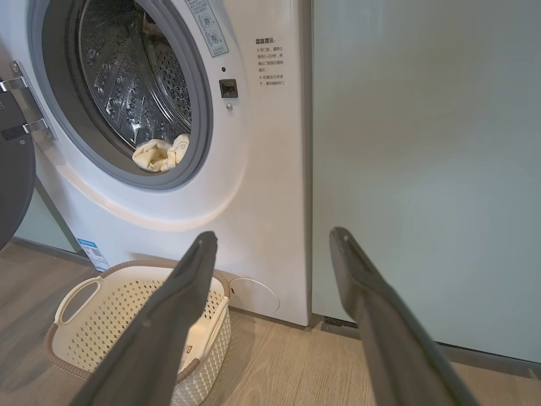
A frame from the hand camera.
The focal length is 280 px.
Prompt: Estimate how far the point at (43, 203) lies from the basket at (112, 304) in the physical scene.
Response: 0.306 m

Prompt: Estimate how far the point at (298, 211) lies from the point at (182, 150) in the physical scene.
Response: 0.259 m

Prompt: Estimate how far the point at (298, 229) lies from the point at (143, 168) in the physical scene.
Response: 0.321 m

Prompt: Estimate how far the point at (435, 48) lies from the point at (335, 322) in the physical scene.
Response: 0.511 m

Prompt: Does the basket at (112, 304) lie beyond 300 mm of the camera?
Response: yes

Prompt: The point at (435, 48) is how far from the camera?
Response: 0.241 m

